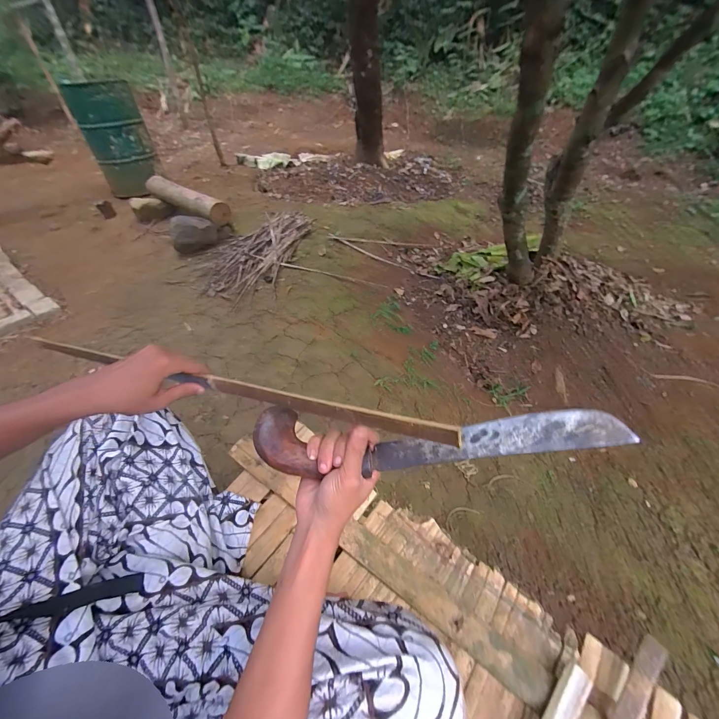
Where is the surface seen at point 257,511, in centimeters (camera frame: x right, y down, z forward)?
(-17.3, 25.8, 53.5)

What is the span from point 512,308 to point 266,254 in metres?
1.54

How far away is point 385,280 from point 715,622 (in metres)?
1.78

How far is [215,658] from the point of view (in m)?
0.33

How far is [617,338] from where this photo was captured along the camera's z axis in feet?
4.90

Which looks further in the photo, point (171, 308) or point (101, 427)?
point (171, 308)

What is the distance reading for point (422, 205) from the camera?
2613 mm

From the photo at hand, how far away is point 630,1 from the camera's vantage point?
1.01 m

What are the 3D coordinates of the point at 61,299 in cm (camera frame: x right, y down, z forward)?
(-167.3, -33.9, 177.8)

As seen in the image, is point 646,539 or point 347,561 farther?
point 646,539

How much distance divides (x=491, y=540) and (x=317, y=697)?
0.79 m

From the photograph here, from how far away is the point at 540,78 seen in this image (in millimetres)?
840

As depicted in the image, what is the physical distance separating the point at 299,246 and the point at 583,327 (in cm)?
174.4

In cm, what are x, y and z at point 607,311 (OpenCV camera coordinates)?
(122.7, -23.8, 156.6)

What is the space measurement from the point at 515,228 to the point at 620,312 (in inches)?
29.34

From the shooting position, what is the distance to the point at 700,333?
1.58 meters

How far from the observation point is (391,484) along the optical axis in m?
1.04

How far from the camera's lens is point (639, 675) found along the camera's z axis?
1.272 ft

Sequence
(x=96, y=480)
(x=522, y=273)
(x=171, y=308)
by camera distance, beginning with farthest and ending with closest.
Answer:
(x=171, y=308) > (x=522, y=273) > (x=96, y=480)

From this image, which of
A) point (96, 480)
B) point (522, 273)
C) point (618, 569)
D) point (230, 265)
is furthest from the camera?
point (230, 265)

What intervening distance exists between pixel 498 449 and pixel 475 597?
0.920 feet

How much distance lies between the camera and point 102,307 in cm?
172.2

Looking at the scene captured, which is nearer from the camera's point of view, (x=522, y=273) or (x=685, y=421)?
(x=685, y=421)
